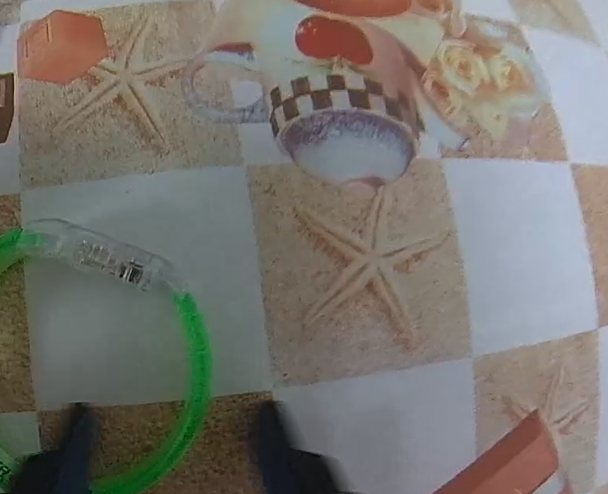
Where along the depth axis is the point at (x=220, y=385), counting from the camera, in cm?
about 12.4 centimetres
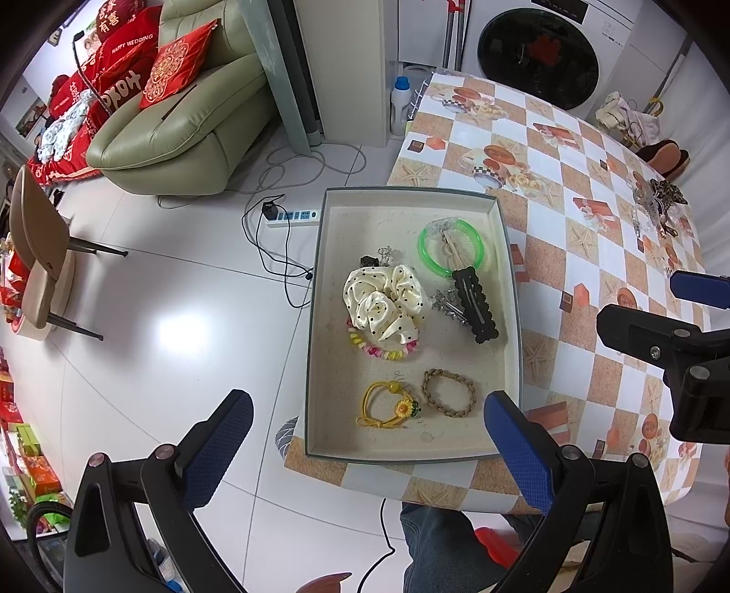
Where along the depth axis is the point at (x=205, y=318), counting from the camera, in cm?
about 91.7 centimetres
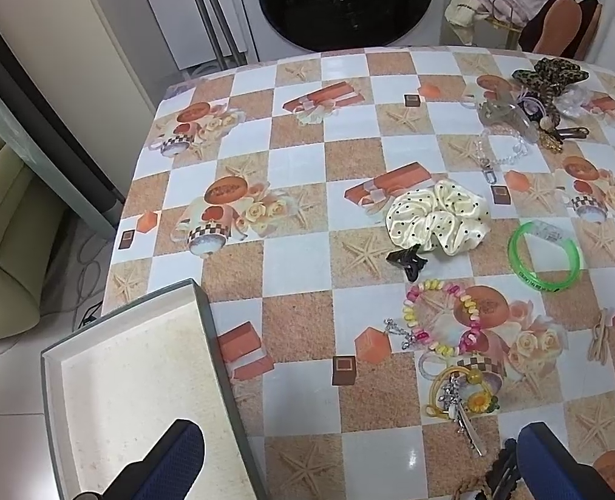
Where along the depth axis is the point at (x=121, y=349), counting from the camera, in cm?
about 35.1 centimetres
